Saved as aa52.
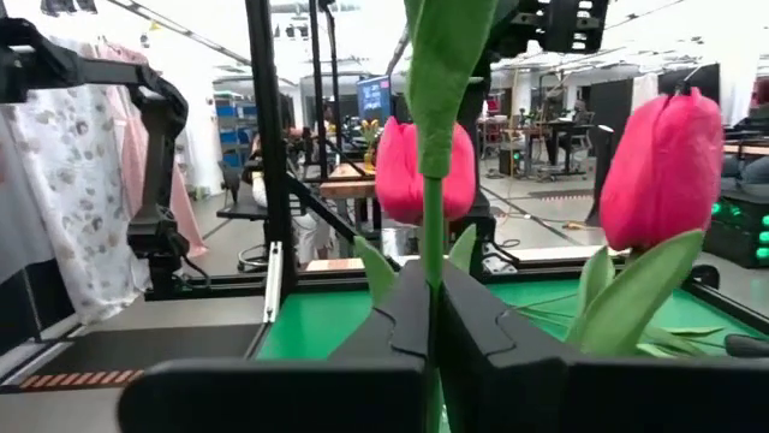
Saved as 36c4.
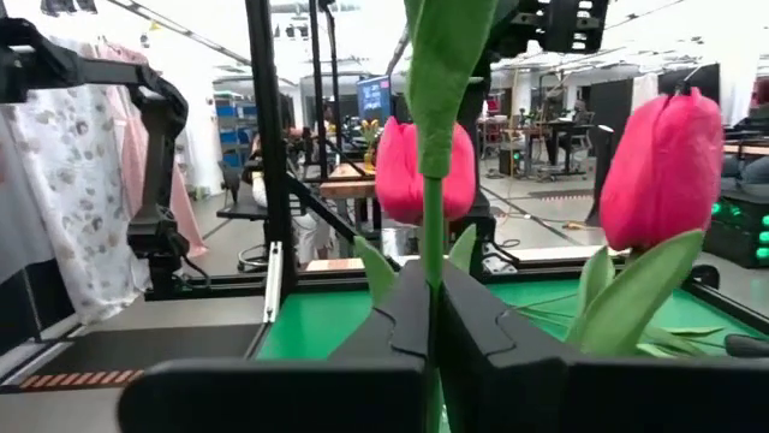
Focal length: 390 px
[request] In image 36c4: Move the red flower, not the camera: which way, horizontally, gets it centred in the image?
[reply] left
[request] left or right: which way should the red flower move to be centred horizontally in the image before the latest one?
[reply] left
